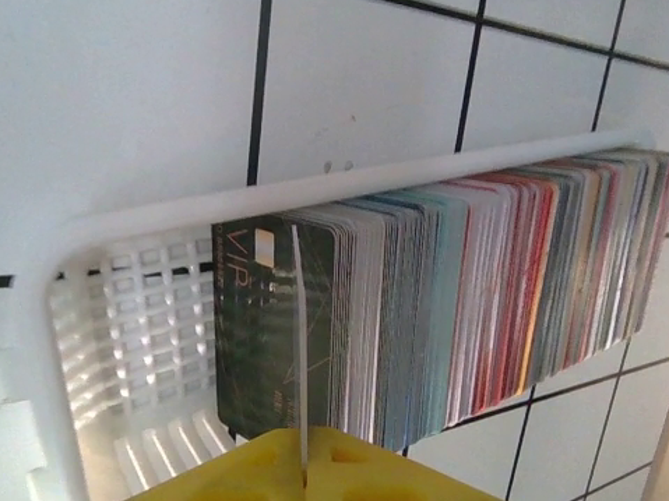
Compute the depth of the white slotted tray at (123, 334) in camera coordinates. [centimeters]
17.7 centimeters

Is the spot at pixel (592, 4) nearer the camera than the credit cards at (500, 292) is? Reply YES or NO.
NO

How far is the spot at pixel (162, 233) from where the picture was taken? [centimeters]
17.5 centimeters

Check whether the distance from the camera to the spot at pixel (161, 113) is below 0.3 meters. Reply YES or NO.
YES

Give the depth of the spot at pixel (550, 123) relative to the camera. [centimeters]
27.9 centimeters

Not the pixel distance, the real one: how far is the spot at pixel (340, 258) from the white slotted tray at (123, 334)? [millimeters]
80 millimeters

